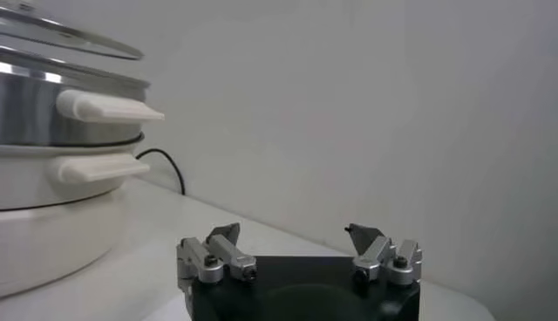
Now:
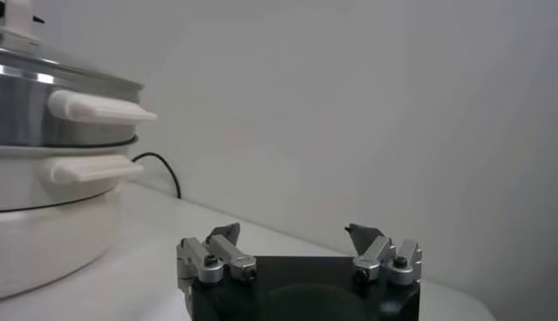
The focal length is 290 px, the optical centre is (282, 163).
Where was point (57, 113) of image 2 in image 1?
[65, 113]
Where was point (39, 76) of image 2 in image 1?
[47, 75]
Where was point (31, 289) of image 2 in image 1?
[38, 286]
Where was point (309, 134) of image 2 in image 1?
[314, 133]
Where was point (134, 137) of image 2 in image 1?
[140, 135]
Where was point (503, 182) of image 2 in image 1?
[509, 186]
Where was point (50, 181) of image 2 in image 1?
[57, 181]
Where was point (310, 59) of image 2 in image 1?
[317, 58]
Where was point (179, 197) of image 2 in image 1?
[183, 193]
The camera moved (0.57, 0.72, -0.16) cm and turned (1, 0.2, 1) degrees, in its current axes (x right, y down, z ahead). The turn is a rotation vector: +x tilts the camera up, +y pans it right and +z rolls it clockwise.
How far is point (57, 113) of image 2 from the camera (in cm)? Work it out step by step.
Match in image 1: (65, 113)
Lens distortion: small
Corrected for the turn = (65, 113) rotated by (-1, -0.2, -1) degrees = (63, 122)
Shift in y = 122 − 113 = 9 px, too small to triangulate
Depth ≈ 24.2 cm
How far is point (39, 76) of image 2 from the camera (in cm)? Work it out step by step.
Match in image 1: (47, 75)
Lens distortion: small
Corrected for the turn = (47, 75) rotated by (-1, -0.2, -1) degrees = (45, 84)
Shift in y = 84 − 76 = 8 px, too small to triangulate
Depth ≈ 23.1 cm
